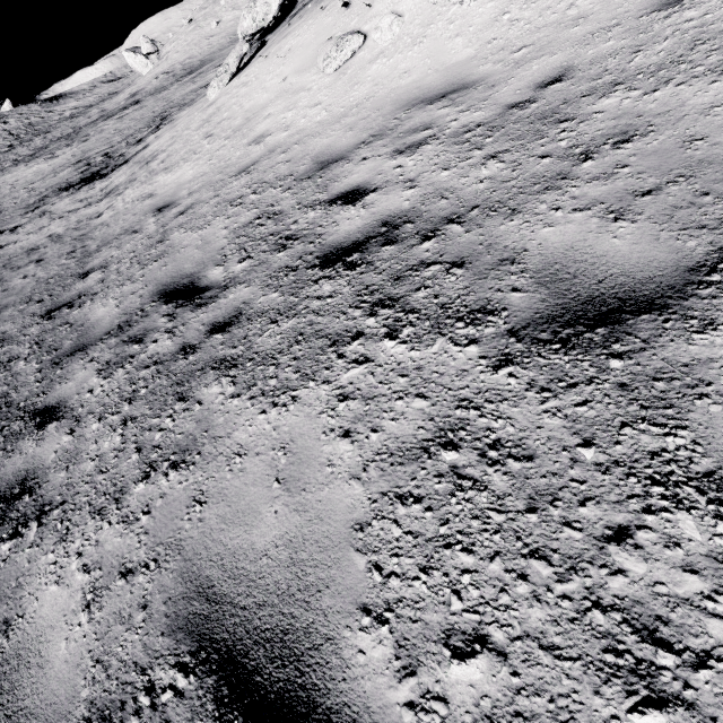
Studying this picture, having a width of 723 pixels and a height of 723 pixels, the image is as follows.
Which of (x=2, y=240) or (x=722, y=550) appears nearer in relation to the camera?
(x=722, y=550)

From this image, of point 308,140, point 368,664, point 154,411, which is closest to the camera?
point 368,664

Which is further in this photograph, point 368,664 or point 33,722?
point 33,722

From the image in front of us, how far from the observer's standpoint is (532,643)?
1.37 m

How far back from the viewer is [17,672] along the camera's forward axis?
213cm

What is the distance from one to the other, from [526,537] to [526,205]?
237 cm

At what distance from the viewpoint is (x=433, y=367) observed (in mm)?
2244

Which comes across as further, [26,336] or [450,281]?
[26,336]

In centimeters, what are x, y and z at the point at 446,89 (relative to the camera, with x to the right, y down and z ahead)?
(108, -343, 457)

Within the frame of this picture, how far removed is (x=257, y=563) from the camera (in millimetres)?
1960

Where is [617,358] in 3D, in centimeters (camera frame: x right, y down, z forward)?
(131, -1, 185)

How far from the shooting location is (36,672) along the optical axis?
209 cm

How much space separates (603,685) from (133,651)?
2.22 m

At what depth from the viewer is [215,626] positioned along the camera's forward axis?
1.85 m

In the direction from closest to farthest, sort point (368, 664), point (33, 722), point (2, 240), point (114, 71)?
point (368, 664) < point (33, 722) < point (2, 240) < point (114, 71)

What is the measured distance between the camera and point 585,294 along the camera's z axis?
2131 mm

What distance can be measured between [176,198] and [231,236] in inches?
138

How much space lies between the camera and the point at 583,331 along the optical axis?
6.57 ft

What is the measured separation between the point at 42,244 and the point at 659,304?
1378cm

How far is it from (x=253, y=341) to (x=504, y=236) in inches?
86.3

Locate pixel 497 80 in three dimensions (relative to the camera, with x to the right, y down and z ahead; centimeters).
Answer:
(156, -321, 413)

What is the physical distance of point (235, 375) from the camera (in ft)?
9.77

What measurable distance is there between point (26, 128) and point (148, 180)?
59.5 metres
